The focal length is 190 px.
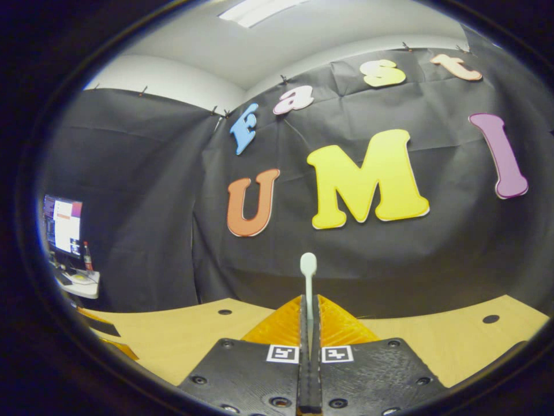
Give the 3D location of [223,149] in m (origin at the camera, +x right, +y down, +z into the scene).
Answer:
(-0.373, -0.436, 1.164)

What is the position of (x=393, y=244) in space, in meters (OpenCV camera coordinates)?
(0.300, 0.108, 0.407)

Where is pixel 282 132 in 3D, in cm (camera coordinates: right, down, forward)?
(1.2, -41.4, 83.0)

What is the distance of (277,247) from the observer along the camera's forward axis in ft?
2.176

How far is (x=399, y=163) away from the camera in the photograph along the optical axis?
1.440 ft

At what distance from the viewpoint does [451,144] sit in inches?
12.61

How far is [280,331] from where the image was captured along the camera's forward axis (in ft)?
0.275

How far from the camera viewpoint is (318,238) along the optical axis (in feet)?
1.845

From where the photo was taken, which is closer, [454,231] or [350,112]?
[454,231]

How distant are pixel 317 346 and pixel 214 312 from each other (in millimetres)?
745

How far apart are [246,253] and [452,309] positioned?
2.636ft

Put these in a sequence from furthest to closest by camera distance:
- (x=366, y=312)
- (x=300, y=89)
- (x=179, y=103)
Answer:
(x=179, y=103) > (x=300, y=89) > (x=366, y=312)

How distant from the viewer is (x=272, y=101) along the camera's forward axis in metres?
0.960

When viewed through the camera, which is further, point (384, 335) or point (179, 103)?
point (179, 103)

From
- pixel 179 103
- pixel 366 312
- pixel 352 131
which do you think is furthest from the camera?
pixel 179 103

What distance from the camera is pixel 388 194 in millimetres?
447

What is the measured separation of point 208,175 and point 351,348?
4.102 feet

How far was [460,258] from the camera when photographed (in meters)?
0.270

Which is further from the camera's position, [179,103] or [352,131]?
[179,103]

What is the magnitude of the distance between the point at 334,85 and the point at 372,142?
0.475 metres

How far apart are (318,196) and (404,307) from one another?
48.0 cm

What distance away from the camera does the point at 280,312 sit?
109 millimetres

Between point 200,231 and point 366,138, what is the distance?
39.49 inches
